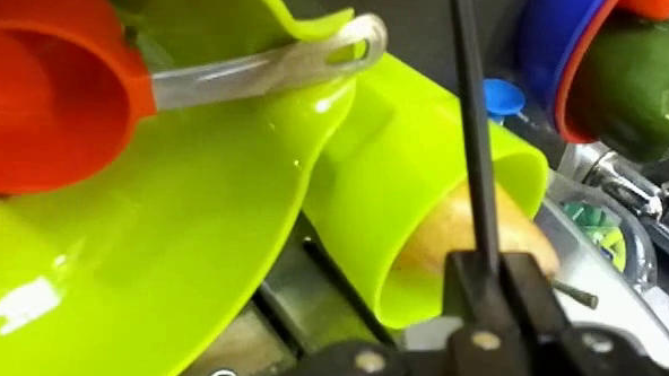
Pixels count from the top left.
**Question:** What is the distance between the camera and the red measuring cup at (12, 85)? Give it in cm. Answer in a sentence.
**Answer:** The z-distance from the camera to the red measuring cup at (12, 85) is 24.6 centimeters.

**Question:** From the camera, how far is pixel (48, 124)? Give it in cm. Tell me briefly.
**Answer:** Looking through the camera, pixel (48, 124) is about 24.9 centimeters away.

**Question:** Tell me the distance from the camera to pixel (67, 145). Give it in cm. Tell me briefly.
**Answer:** The photo places pixel (67, 145) at a depth of 24.8 centimeters.

**Question:** Please tell me whether pixel (576, 255) or the green bowl at (154, 271) is farther from the camera. Answer in a sentence.
**Answer:** Comparing pixel (576, 255) with the green bowl at (154, 271), the object at greater depth is pixel (576, 255).

**Question:** Estimate the true distance between the green bowl at (154, 271) and the red measuring cup at (12, 85). Give it in cm. Answer in a sentence.
**Answer:** The red measuring cup at (12, 85) lies at a distance from the green bowl at (154, 271) of about 7.7 centimeters.

**Question:** Determine whether pixel (183, 76) or pixel (633, 31) is closer to the camera. Answer in a sentence.
**Answer:** Out of pixel (183, 76) and pixel (633, 31), closest to the camera is pixel (183, 76).

**Question:** Checking: how far is pixel (578, 7) from my camera right now? Give it in cm. Tell me briefly.
**Answer:** In camera coordinates, pixel (578, 7) has a depth of 40.8 centimeters.

